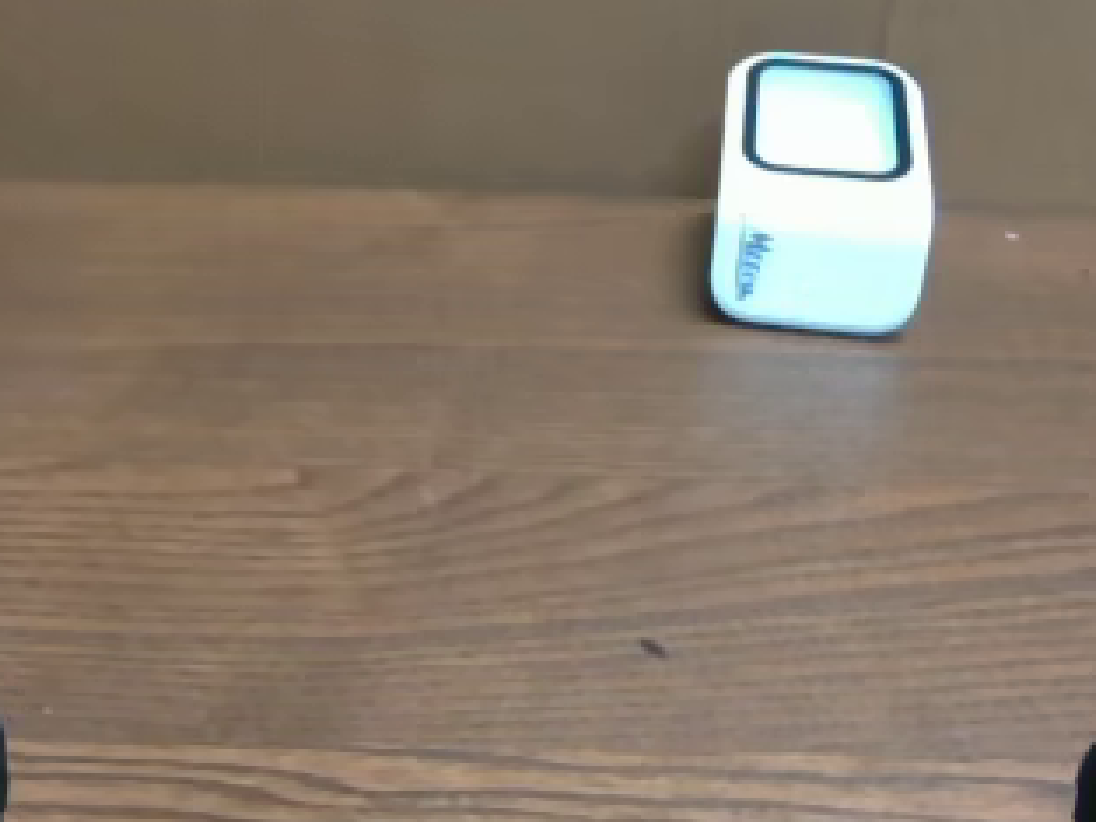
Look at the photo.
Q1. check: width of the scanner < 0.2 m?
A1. Yes

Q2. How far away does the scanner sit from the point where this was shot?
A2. 0.480 m

